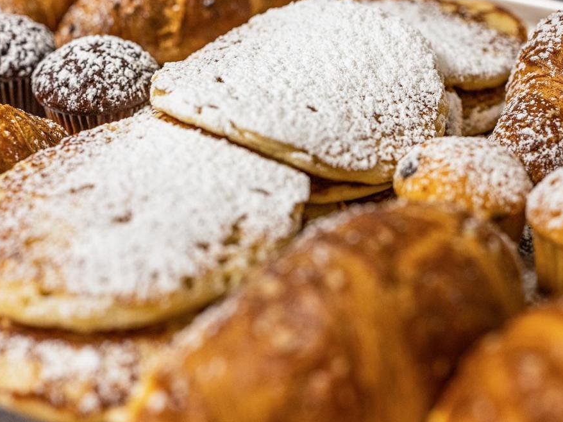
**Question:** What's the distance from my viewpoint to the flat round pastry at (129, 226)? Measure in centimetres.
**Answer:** 36.1

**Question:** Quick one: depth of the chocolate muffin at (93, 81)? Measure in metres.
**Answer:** 0.476

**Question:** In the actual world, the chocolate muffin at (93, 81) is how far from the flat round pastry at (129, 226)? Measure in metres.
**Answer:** 0.131

